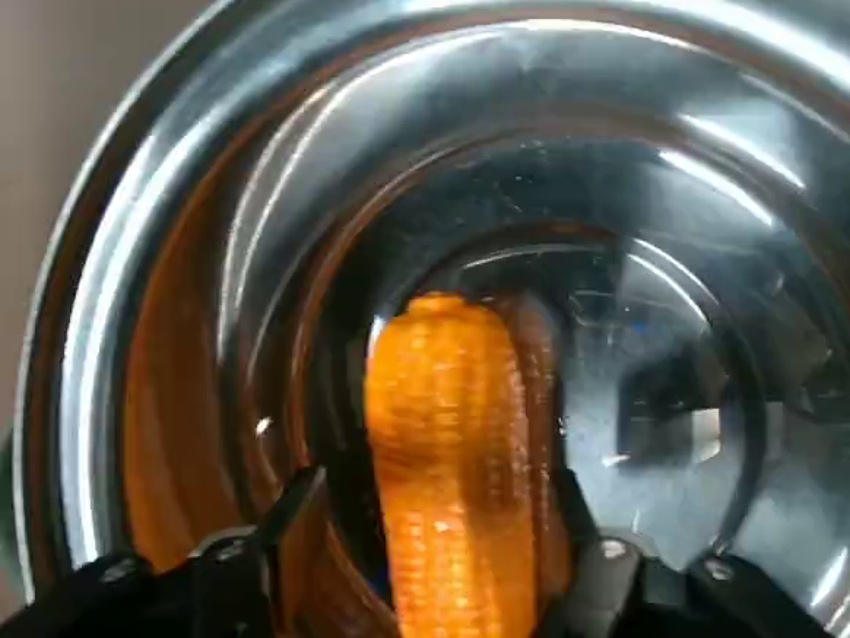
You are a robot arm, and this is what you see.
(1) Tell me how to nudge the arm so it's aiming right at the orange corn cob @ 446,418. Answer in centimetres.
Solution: Shift it 0.3 cm right and 2.4 cm up.
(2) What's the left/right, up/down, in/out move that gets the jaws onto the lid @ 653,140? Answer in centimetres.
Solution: Head 6.6 cm right, 9.8 cm up and 3.1 cm forward.
